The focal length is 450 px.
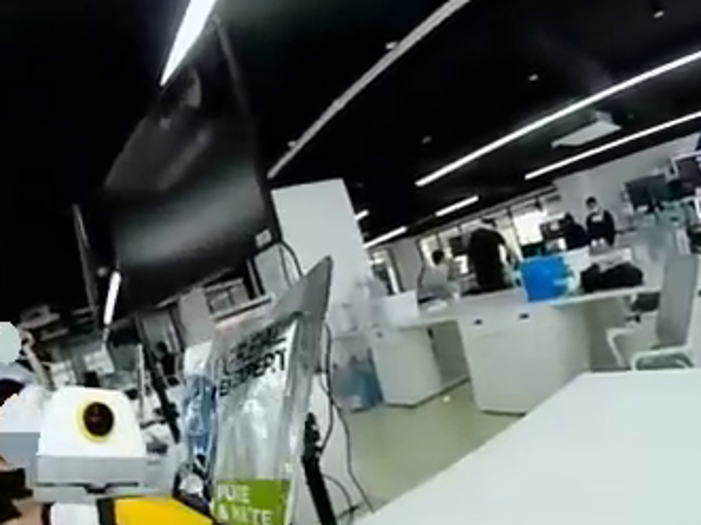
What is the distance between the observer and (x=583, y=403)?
0.818 meters

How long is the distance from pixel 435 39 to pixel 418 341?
96.09 inches

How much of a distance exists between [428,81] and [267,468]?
3988 millimetres

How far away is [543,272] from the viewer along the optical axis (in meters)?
2.543

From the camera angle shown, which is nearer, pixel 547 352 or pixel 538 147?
pixel 547 352

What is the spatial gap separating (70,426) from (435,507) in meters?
0.553

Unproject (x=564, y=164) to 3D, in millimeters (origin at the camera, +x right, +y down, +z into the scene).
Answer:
(2734, -1358, 5218)

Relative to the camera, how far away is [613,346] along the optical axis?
1959 millimetres

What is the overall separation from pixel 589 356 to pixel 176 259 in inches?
99.60

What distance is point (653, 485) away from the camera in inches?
17.25

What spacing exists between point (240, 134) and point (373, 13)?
2.511 meters

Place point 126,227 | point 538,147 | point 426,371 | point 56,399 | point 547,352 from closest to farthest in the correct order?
point 56,399
point 126,227
point 547,352
point 426,371
point 538,147

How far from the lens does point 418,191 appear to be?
5.534 meters

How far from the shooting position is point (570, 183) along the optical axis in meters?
5.169

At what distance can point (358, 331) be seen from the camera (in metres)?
4.128

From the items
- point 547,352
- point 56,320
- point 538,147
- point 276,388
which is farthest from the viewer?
point 538,147

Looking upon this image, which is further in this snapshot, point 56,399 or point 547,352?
point 547,352

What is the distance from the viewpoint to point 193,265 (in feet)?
2.204

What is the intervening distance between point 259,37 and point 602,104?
12.984ft

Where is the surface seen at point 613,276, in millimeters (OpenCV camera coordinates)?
(1466, 1, 2205)

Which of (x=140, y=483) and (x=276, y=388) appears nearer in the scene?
(x=276, y=388)

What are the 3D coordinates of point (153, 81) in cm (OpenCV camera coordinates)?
(-113.2, -116.7, 241.6)

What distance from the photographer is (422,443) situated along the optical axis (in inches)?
105.06
